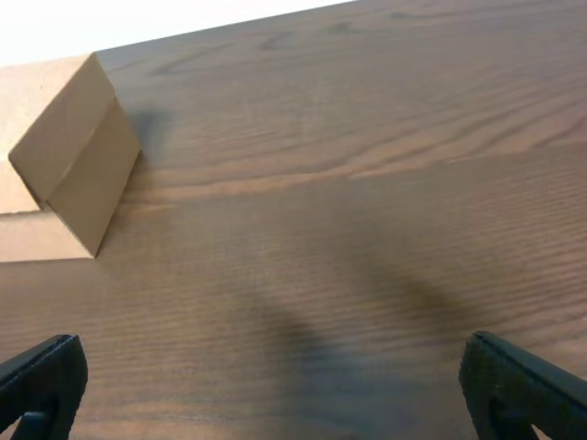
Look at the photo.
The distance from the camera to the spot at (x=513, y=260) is 250 millimetres.
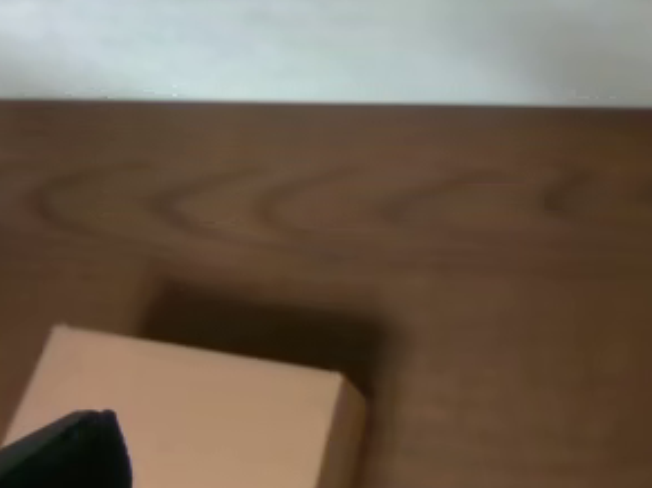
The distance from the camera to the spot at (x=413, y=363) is 555 millimetres.
